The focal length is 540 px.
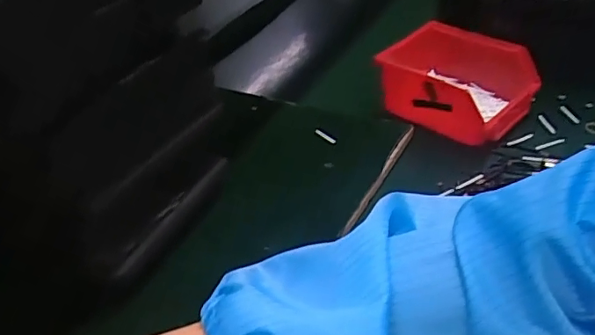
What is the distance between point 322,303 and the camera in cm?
29.3

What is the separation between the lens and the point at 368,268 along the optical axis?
0.994ft

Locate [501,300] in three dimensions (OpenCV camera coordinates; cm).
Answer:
(10.9, 7.1, 28.7)

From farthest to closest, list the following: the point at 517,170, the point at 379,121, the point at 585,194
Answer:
the point at 379,121
the point at 517,170
the point at 585,194

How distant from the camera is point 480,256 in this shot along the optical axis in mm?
293

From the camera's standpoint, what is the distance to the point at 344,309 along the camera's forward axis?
0.942 feet

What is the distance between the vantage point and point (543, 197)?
273mm

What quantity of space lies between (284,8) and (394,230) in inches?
26.72

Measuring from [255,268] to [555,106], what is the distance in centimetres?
42.8

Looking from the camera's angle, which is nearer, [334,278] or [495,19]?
[334,278]

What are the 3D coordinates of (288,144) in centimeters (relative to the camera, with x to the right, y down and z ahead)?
(-0.9, -2.3, 55.0)

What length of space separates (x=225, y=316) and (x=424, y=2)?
0.846 meters

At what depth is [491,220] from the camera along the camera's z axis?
0.291 m

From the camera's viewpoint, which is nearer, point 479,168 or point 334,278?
point 334,278

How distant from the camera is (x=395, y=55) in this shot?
603mm

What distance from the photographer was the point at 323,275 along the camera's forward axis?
313 millimetres

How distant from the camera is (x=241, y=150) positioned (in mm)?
514

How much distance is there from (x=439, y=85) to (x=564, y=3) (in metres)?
0.172

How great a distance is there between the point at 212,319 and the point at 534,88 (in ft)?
1.433

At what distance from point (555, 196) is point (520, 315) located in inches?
2.63

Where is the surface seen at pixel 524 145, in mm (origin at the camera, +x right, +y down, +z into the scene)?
(232, -22, 547)

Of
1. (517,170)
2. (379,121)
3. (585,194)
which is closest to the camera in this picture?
(585,194)

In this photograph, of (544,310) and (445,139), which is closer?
(544,310)
